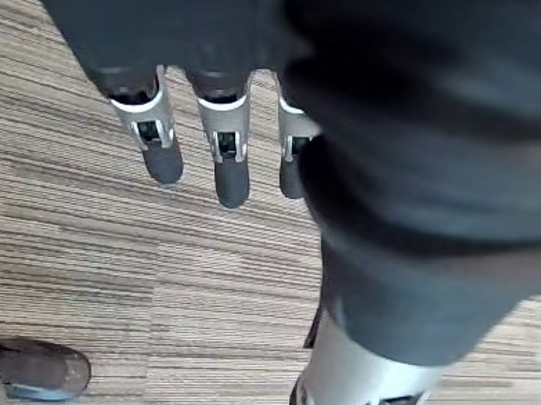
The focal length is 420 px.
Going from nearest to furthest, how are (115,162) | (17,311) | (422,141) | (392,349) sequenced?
(422,141) < (392,349) < (17,311) < (115,162)

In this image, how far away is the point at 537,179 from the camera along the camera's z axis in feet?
0.20

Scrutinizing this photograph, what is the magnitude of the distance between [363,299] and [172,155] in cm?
12.4

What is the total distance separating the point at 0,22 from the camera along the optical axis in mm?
563

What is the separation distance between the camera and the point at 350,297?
0.287ft

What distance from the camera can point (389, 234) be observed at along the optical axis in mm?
73

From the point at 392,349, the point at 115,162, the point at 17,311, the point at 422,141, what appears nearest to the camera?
the point at 422,141

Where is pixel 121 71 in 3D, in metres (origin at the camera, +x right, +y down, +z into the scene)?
(-0.034, -0.029, 0.101)

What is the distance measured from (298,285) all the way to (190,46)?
599 mm

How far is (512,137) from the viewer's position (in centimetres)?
5.9

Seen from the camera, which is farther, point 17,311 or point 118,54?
point 17,311

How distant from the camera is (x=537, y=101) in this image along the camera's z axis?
57mm

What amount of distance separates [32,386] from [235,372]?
25.3cm

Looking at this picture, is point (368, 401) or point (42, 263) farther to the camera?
point (42, 263)

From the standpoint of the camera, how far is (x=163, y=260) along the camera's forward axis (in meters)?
0.57

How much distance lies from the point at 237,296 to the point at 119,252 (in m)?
0.18

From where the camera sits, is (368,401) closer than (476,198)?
No

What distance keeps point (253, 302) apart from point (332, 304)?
1.772 ft

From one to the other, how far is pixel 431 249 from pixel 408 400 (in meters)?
0.06

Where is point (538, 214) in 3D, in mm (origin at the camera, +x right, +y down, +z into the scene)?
(43, 2, 66)

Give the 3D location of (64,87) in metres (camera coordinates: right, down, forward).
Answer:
(-0.267, -0.146, 0.575)

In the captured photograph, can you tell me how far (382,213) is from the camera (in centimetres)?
7.2

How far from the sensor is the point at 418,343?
0.09 metres
